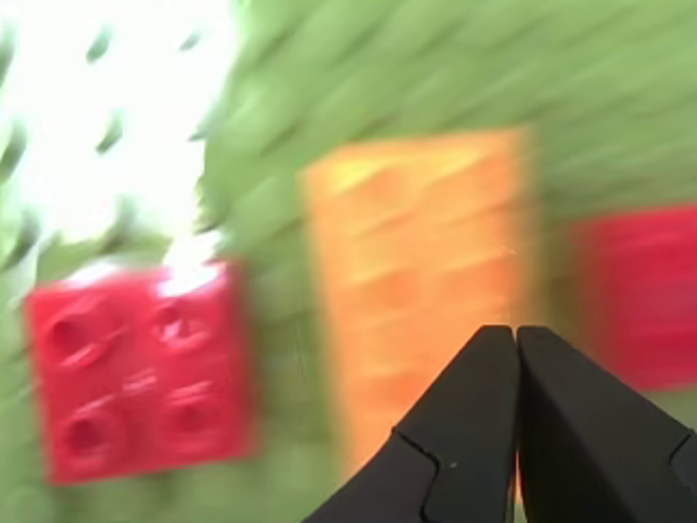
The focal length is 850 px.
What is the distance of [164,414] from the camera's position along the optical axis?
154 mm

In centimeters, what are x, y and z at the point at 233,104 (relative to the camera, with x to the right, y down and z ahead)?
(-2.2, -3.1, 16.8)

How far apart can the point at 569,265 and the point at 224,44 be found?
0.08 metres

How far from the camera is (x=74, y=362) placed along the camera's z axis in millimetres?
150

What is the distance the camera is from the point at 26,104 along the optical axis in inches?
6.53

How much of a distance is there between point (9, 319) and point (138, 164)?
0.04 m

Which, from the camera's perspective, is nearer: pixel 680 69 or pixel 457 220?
pixel 457 220

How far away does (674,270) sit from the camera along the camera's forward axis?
15.8 cm

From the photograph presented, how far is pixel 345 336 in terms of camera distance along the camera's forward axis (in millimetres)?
154

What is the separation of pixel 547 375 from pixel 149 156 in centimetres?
10.5

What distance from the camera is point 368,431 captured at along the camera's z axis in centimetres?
15.5

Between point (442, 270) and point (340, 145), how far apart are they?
3.6 cm

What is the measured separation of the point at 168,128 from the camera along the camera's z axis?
0.17 metres

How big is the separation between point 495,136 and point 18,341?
0.10m

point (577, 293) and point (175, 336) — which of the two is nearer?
point (175, 336)

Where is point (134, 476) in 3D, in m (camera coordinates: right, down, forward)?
(-0.041, 0.041, 0.173)

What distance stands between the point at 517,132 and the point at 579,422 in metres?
0.10

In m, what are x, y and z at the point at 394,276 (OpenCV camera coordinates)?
(0.008, 0.003, 0.151)

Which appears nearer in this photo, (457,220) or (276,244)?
(457,220)

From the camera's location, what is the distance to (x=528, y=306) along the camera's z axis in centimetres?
17.5

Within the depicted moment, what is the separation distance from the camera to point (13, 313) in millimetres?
169
